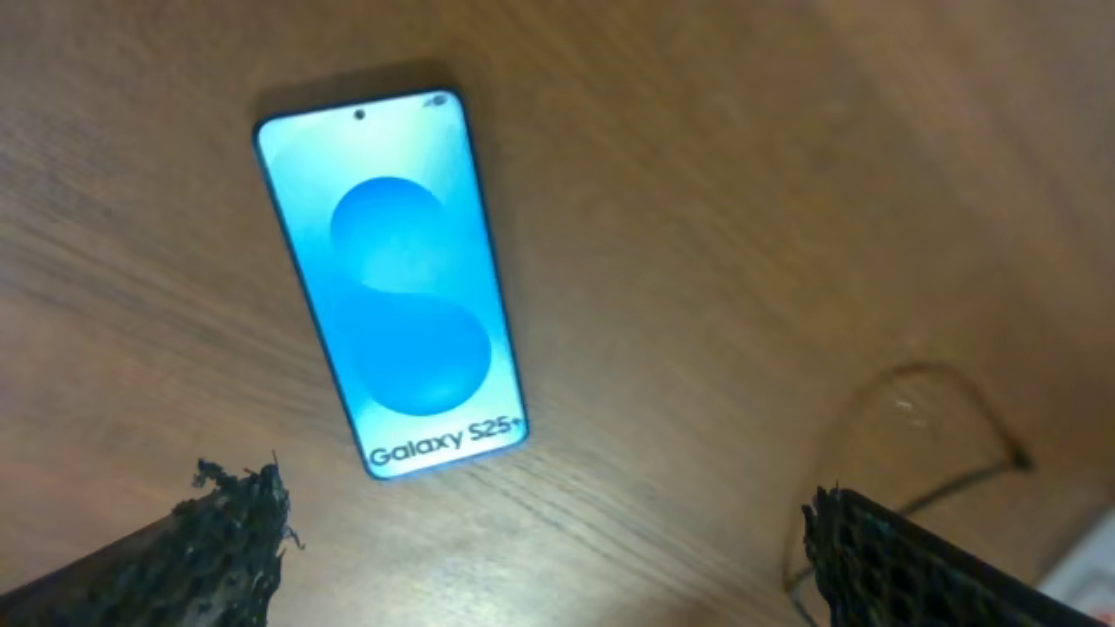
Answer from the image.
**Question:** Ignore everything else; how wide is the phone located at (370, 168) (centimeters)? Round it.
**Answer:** 7

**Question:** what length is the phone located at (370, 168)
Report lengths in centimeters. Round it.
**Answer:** 16

